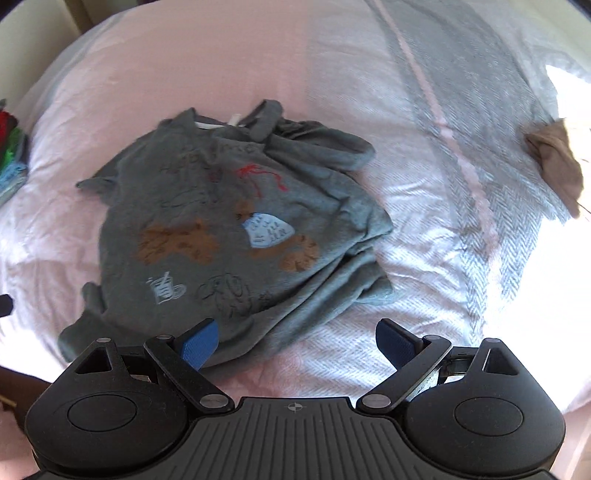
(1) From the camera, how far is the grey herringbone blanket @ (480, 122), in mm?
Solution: 400
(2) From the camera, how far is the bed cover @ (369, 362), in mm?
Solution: 290
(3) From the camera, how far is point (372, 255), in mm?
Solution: 320
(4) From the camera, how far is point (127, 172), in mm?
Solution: 391
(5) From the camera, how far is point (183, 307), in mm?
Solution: 307
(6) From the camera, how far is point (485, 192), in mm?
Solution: 330
